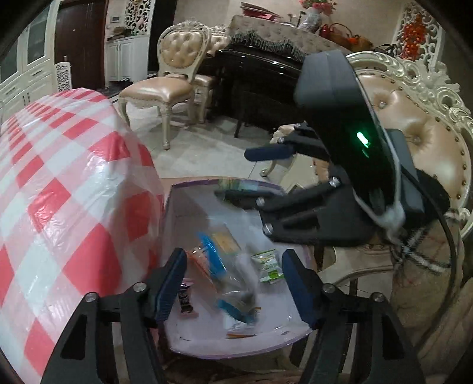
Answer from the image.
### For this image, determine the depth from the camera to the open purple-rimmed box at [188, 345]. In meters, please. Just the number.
0.231

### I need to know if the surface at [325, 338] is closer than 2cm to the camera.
no

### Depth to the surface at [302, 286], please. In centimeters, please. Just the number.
7.8

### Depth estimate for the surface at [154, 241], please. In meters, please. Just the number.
0.247

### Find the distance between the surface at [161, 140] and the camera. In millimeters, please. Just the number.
1407

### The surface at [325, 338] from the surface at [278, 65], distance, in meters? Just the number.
1.714

